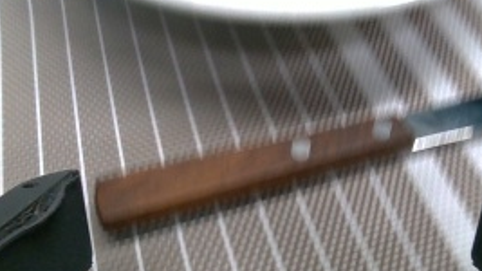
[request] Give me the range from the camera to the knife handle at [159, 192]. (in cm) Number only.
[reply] 12
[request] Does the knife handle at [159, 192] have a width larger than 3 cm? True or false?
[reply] false
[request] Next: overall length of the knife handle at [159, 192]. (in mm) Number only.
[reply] 103
